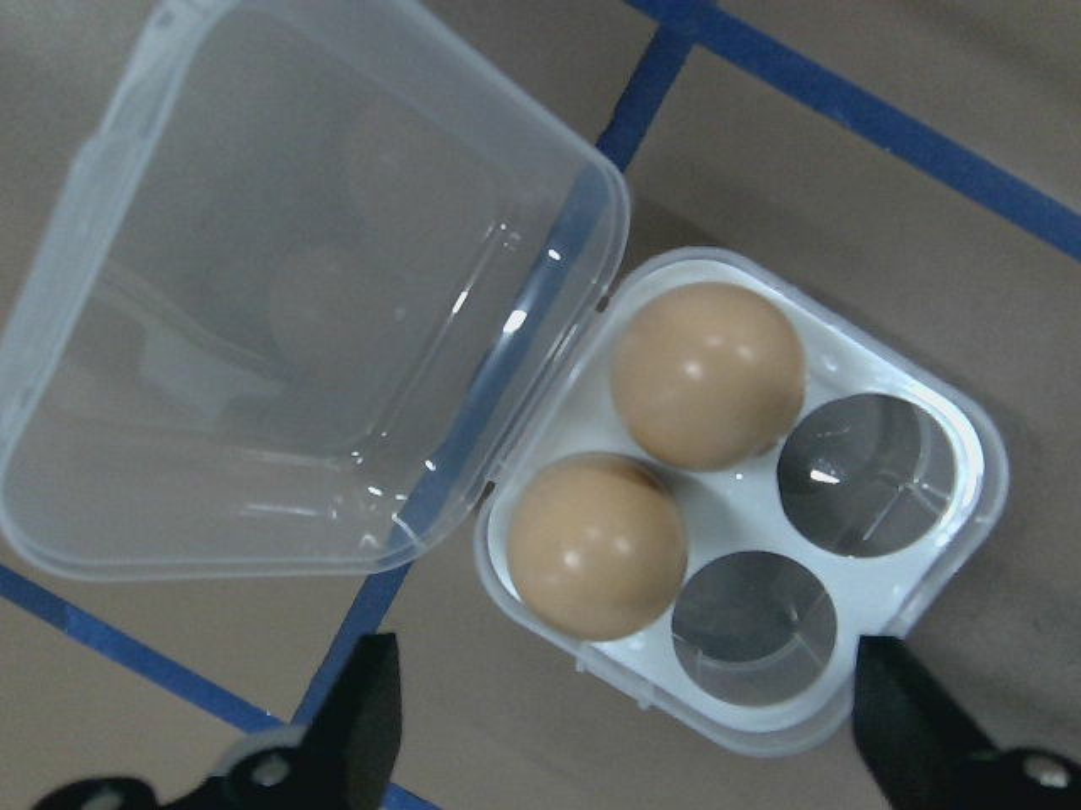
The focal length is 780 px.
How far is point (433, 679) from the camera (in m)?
0.236
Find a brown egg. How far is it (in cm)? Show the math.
Position in the image: (598, 544)
Edge pixels: (597, 454), (597, 638)
Size in the image = 638 - 454 = 184 px
Physical size ≈ 4.1 cm
Distance = focal length × physical size / size in the image = 780 × 4.1 / 184 = 17.4 cm
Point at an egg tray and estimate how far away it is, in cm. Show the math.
Position in the image: (887, 473)
Edge pixels: (550, 392), (914, 621)
Size in the image = √((914 - 550)² + (621 - 392)²) = 430 px
Physical size ≈ 10.5 cm
Distance = focal length × physical size / size in the image = 780 × 10.5 / 430 = 19.0 cm
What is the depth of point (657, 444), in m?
0.170
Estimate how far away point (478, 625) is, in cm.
23.2
